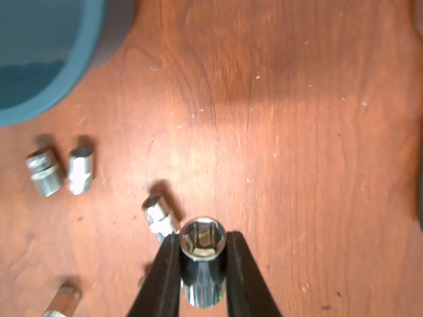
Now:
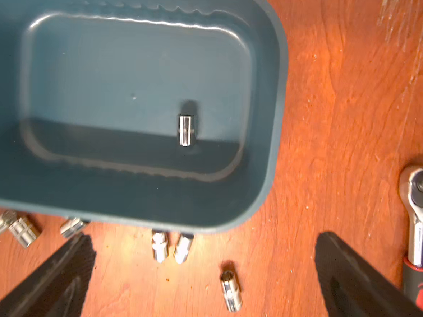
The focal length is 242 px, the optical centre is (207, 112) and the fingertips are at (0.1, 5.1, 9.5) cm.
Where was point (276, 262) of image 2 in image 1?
[223, 170]
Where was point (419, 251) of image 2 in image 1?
out of view
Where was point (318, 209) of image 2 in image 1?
[277, 77]
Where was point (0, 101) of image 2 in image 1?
out of view
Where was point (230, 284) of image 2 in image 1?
[155, 211]
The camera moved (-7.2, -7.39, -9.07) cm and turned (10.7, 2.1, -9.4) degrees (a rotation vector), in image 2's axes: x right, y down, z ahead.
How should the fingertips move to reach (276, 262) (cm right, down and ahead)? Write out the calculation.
Same point in image 1: (223, 170)
Lens distortion: small
With the camera's turn undone = (223, 170) rotated by (-10.7, -2.1, 9.4) degrees = (201, 222)
Shift in x = 201 - 276 = -75 px
Pixels from centre = 201 - 207 = -6 px
Depth = (focal length * move right - pixels from centre * move ahead) / shift = (242 * (-7.2) - (-6) * (-9.07)) / (-75) = (-1742.4 - 54.42) / (-75) = -1796.82 / (-75) = 24.0 cm
Right of the camera: about 6.8 cm
Down from the camera: about 14.0 cm
Offset = (right, down, depth) - fingertips = (6.8, 14.0, 24.0) - (0.1, 5.1, 9.5) = (6.7, 8.9, 14.5) cm
Between the fingers? no
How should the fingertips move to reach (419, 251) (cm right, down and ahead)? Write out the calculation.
Same point in image 1: out of view, so can't triangulate
Estimated depth: about 21.8 cm
Right of the camera: about 19.2 cm
Down from the camera: about 11.8 cm
Offset = (right, down, depth) - fingertips = (19.2, 11.8, 21.8) - (0.1, 5.1, 9.5) = (19.1, 6.7, 12.3) cm
Between the fingers? no
